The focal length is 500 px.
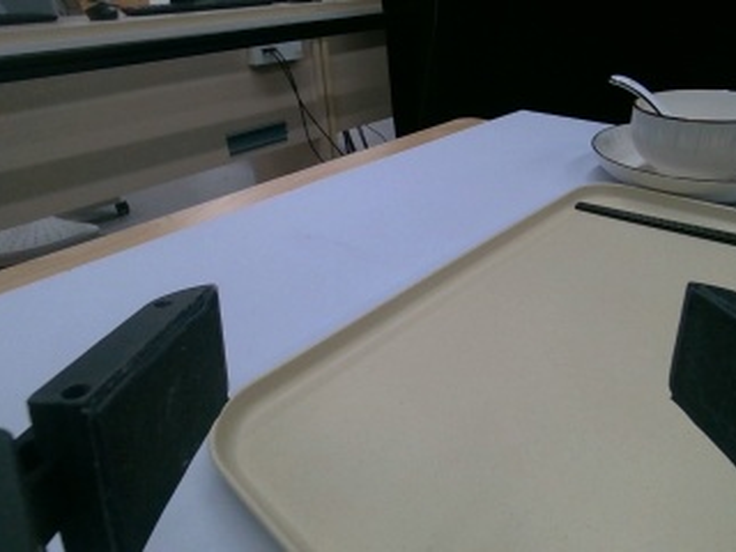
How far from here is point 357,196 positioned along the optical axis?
0.468m

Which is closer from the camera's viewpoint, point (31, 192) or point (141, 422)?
point (141, 422)

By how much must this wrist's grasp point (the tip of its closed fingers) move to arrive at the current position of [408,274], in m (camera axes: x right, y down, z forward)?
(0.012, -0.008, 0.226)

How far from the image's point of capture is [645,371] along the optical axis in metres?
0.240

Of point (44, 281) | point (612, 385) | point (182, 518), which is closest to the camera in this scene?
point (182, 518)

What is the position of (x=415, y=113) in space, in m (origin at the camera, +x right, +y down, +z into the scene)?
(0.134, -0.455, 1.394)

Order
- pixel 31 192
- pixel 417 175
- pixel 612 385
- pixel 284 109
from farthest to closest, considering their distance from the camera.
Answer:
pixel 284 109 → pixel 31 192 → pixel 417 175 → pixel 612 385

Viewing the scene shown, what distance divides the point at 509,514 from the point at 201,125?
1.384 m

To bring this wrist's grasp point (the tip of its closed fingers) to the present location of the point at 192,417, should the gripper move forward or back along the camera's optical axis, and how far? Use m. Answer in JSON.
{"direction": "back", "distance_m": 0.030}

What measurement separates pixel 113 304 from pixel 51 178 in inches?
43.35

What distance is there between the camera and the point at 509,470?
0.200 metres

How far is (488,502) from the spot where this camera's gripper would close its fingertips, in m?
0.115

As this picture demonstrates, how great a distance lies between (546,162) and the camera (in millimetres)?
508

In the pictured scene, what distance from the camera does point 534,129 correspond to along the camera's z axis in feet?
1.995

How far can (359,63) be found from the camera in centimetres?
155.7

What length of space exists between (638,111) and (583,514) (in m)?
0.343

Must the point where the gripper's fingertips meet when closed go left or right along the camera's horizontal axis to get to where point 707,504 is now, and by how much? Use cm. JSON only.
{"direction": "right", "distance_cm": 11.1}

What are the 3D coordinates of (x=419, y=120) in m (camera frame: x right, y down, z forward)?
(0.146, -0.434, 1.388)

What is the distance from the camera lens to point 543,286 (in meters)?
0.311

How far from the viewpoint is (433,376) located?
0.827 feet

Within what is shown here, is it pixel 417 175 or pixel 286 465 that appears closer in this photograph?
pixel 286 465

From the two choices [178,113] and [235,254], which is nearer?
[235,254]

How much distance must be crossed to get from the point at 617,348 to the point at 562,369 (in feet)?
0.117

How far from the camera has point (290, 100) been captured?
4.879 feet

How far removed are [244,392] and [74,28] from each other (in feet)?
3.423

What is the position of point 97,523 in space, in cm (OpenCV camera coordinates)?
(-3.3, 3.0, 6.3)

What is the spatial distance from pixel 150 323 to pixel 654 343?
25.8cm
